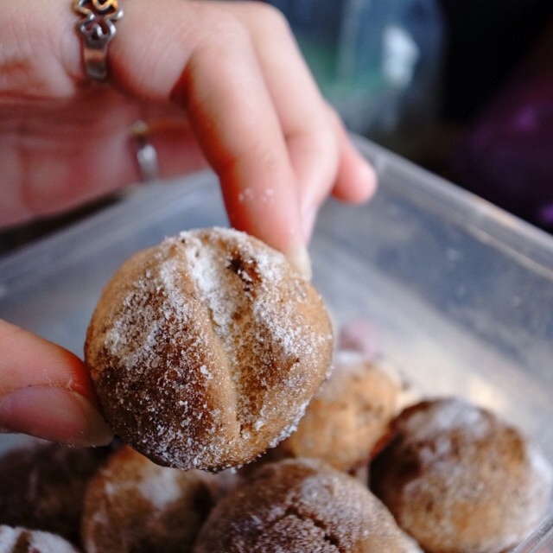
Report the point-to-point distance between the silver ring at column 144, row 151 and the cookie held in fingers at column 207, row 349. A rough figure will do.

119 mm.

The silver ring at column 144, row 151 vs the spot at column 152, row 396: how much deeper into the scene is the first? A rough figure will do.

109 mm.

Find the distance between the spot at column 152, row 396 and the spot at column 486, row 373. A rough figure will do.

124 mm.

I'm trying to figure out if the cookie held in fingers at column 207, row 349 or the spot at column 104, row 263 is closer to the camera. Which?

The cookie held in fingers at column 207, row 349.

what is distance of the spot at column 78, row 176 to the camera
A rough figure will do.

271 mm.

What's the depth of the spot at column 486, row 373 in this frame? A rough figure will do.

266 mm.

